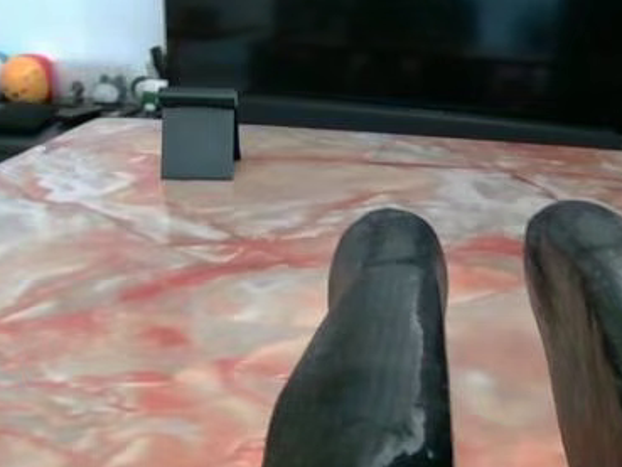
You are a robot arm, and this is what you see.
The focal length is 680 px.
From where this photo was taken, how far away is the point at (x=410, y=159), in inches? 28.8
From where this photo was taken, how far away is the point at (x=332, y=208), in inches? 22.2
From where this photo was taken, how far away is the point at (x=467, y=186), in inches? 25.3
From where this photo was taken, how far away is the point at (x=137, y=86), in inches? 61.4
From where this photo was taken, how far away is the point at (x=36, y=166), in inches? 25.9
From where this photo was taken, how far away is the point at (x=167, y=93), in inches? 24.8
